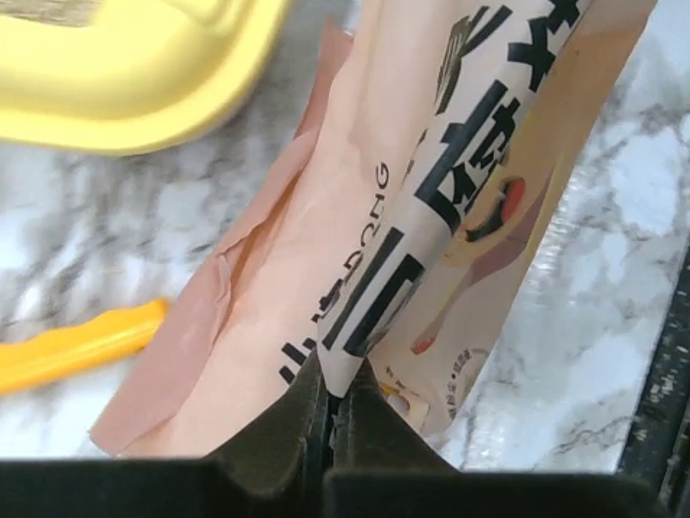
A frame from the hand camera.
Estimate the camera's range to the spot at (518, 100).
About 10.2 cm
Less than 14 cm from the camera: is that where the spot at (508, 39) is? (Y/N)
Y
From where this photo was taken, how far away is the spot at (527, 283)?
About 29.4 cm
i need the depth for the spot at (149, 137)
About 22.6 cm
